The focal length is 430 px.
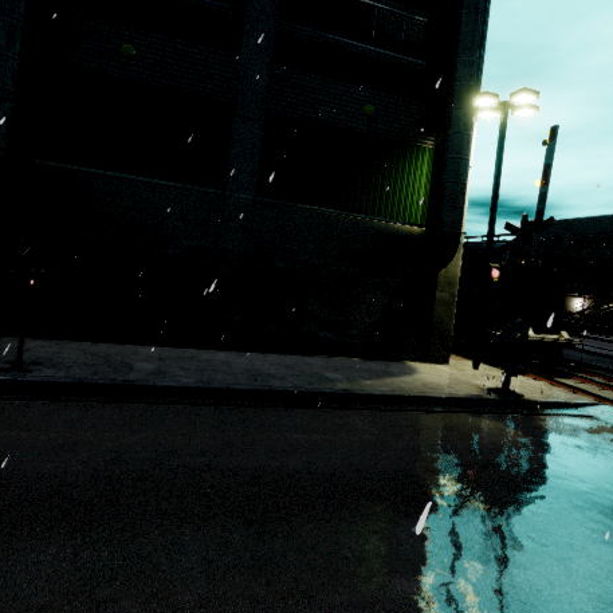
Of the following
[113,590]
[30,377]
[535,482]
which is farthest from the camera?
[30,377]

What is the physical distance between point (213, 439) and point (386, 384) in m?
5.87

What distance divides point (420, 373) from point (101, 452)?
10.1m

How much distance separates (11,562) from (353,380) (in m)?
8.81

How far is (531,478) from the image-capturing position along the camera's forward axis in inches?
302

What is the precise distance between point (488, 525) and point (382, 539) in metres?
1.64

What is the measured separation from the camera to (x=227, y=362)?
12.1 m

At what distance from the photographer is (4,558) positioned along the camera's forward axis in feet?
13.7

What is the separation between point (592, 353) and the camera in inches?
1138

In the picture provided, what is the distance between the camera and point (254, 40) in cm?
1293

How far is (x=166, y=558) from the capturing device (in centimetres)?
449

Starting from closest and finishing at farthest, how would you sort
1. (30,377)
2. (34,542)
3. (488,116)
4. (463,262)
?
(34,542)
(30,377)
(488,116)
(463,262)

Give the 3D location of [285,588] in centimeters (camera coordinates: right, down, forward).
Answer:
(-21, 263, 432)

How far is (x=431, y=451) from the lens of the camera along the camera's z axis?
8.29 m

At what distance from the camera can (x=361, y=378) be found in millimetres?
12262

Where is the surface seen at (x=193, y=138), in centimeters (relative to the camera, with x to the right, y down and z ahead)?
(-353, -529, 1293)

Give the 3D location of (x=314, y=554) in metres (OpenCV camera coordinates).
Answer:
(0.08, 2.62, 4.87)

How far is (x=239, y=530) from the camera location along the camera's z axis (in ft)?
16.7

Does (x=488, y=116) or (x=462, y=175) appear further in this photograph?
(x=488, y=116)

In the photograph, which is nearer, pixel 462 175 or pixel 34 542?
pixel 34 542

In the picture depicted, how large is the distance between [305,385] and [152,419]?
3.90 metres

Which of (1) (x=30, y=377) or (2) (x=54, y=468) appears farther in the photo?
(1) (x=30, y=377)

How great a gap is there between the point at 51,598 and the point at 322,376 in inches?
338
